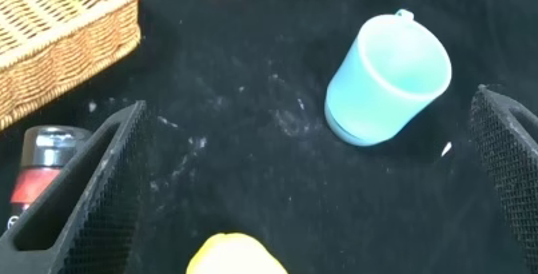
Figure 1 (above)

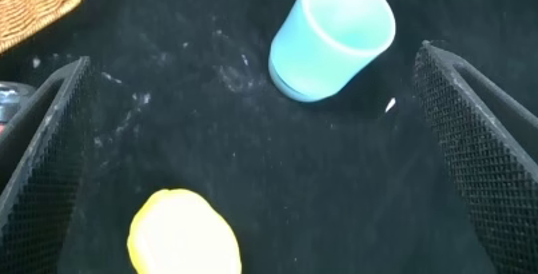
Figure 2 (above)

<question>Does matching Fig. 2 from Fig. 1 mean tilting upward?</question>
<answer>no</answer>
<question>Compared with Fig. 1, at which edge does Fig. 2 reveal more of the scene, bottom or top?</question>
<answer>bottom</answer>
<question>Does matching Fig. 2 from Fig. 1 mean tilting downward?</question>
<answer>yes</answer>
